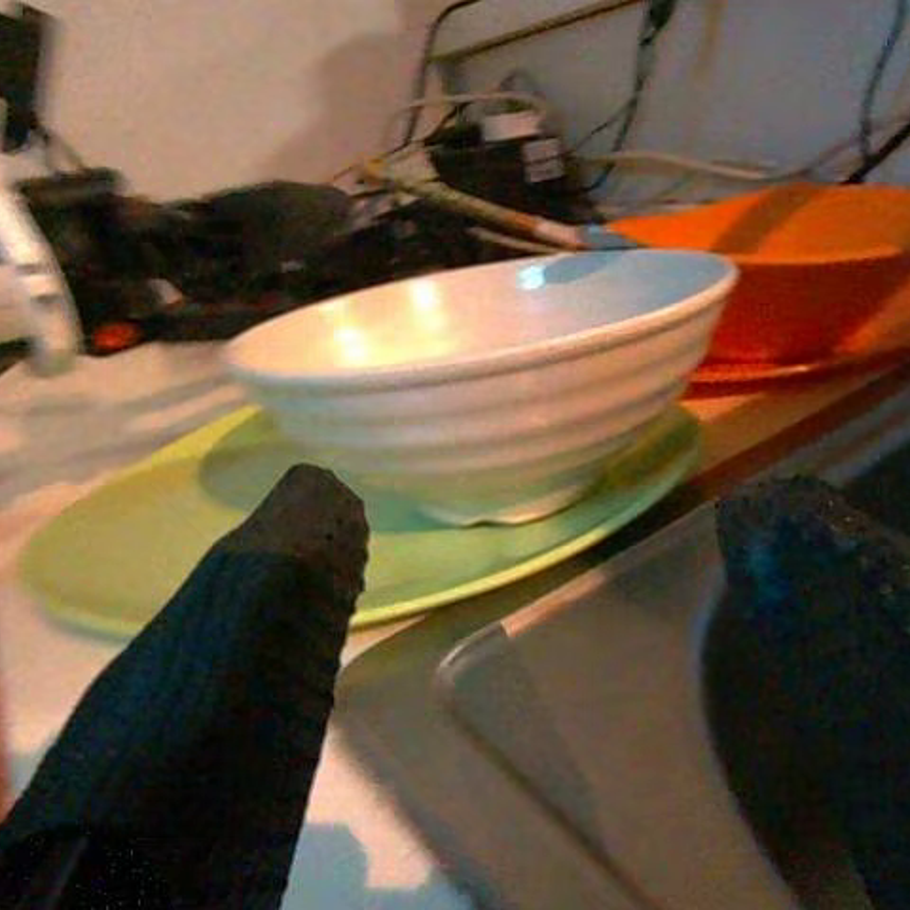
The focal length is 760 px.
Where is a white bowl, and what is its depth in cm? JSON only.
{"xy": [474, 393], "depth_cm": 17.9}
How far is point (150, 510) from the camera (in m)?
0.291
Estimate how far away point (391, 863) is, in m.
0.142
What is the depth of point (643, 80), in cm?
61.1
